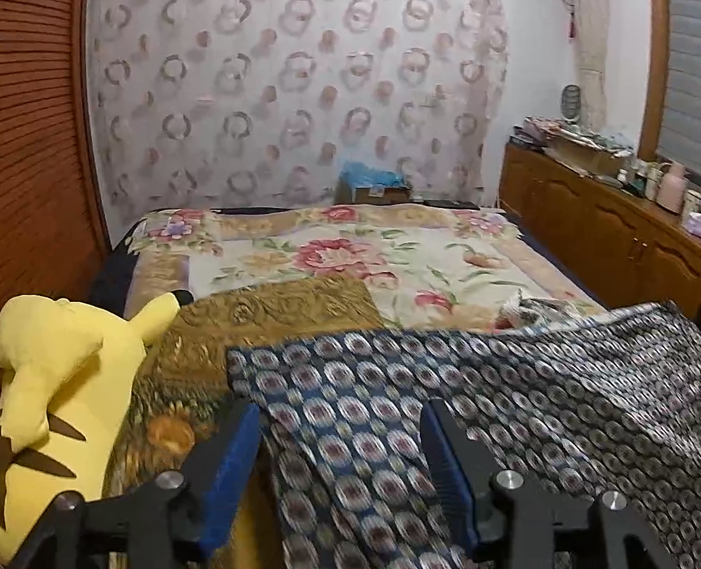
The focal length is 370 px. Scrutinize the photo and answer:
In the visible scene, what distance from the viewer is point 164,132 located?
1.665m

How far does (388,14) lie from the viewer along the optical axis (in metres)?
1.587

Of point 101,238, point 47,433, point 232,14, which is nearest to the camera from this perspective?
point 47,433

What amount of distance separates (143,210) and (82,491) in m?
1.924

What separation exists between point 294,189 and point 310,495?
197.0 centimetres

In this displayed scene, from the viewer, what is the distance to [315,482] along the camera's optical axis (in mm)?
152

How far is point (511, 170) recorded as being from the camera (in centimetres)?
211.4

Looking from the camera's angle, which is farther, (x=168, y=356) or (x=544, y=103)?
(x=544, y=103)

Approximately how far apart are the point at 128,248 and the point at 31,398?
2.763ft

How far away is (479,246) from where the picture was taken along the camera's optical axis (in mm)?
1231

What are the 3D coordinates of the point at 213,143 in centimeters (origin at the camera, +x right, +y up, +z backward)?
(-71.0, 75.2, -176.1)

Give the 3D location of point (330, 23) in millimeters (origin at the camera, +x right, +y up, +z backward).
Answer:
(-91, 1356, -1573)

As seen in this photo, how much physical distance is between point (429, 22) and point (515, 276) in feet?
4.992

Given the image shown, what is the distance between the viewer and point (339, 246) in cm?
114.9

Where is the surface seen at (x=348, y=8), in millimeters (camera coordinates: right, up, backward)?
(-2, 1445, -1543)

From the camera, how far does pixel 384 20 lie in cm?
160.8

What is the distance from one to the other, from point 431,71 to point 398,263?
135.8 cm

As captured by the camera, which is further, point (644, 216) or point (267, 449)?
point (644, 216)

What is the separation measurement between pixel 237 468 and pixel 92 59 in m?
2.200

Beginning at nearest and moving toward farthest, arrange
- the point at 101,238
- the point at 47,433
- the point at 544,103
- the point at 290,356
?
the point at 290,356 < the point at 47,433 < the point at 101,238 < the point at 544,103

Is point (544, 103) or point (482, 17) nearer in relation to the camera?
point (482, 17)

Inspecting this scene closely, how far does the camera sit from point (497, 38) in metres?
1.713

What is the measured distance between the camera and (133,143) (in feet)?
5.391
